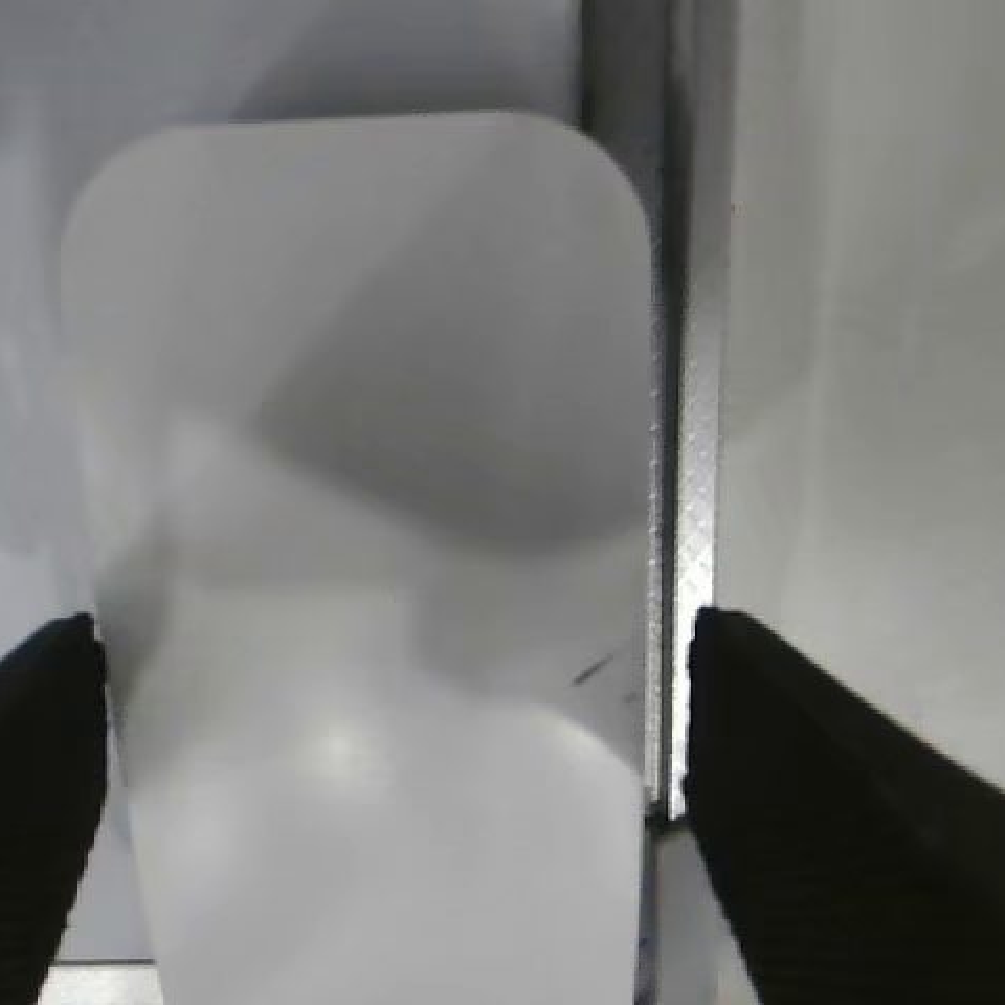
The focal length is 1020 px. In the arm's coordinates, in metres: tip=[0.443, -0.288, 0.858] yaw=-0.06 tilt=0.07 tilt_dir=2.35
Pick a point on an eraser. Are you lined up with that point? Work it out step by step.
Eraser: pixel (354, 417)
Where the gripper would land: (390, 679)
Offset right in the picture ≈ -0.004 m
Offset up in the picture ≈ 0.032 m
Picture right, in the arm's axes = (cos(yaw), sin(yaw)) = (cos(-0.06), sin(-0.06)) = (0.998, -0.060)
Picture up, in the arm's axes = (-sin(yaw), cos(yaw)) = (0.060, 0.998)
Move = offset right · picture right + offset up · picture up = -0.004 · (0.998, -0.060) + 0.032 · (0.060, 0.998) = (-0.002, 0.032) m
New position = tip + move = (0.443, -0.288) + (-0.002, 0.032) = (0.441, -0.256) m
Distance to move = √((-0.002)² + 0.032²) = 0.032 m
Lined up (within 0.02 m)? 0.032 ≥ 0.02, so no
